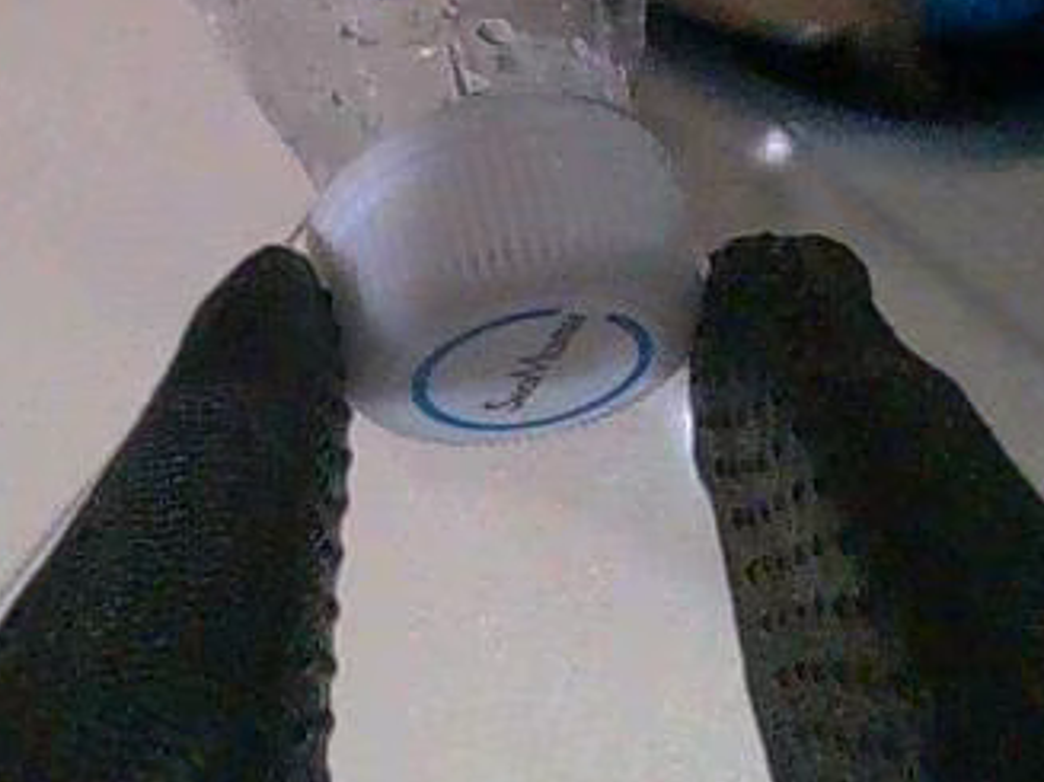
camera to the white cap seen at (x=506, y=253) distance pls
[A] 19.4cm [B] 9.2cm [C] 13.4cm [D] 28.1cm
[B] 9.2cm
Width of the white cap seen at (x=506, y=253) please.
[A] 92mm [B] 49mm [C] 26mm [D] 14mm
[C] 26mm
